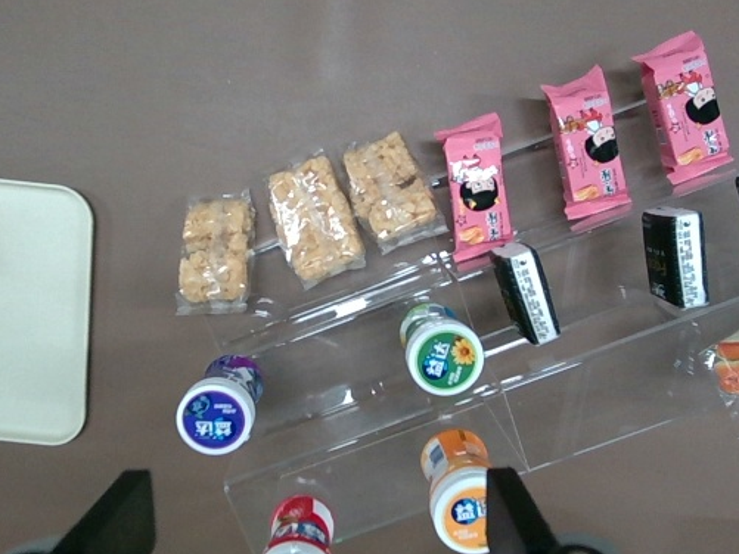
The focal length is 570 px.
Camera-to-pixel 458,258 range? I need it in centimetres.
=> 52
Work out how far pixel 458,258 is from pixel 160,18. I need it in centimetres.
=> 36
Quick one: pixel 154,86 or pixel 475,366, which is farther out from the camera?
=> pixel 154,86
